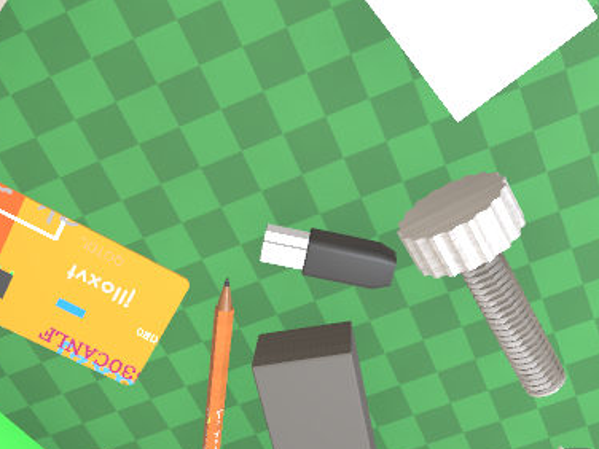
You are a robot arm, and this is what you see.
farther from camera: the card at 51,279 than the bolt at 473,238? (Y/N) Y
From where this photo was taken, how far away is the block at 316,413? Measure in millimeters. Depth: 260 millimetres.
Checking: how far is the plug at 330,255 from my camera right now? Measure in millimeters. It's 246 millimetres away.
